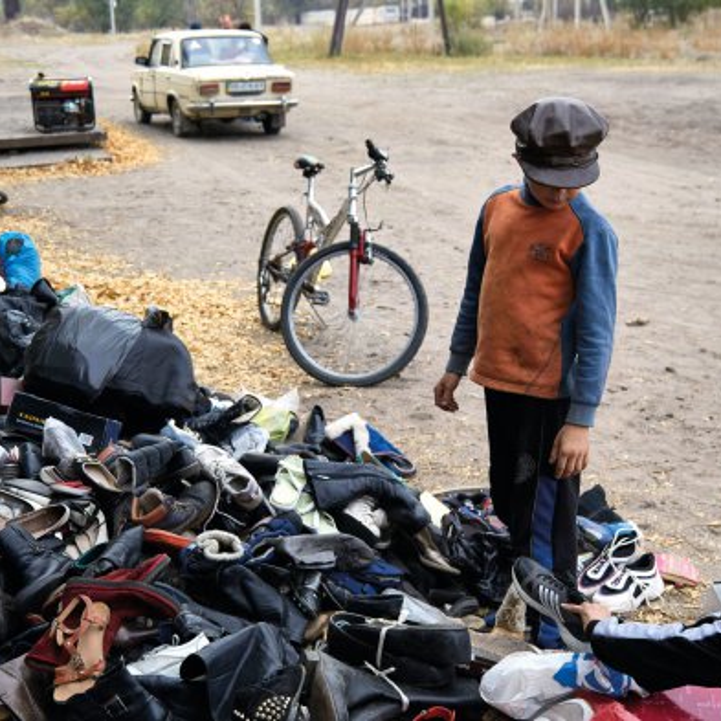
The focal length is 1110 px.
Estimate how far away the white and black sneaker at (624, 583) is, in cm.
434.4
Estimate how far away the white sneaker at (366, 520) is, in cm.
437.9
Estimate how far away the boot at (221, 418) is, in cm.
516.0
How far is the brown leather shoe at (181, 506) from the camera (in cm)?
413.3
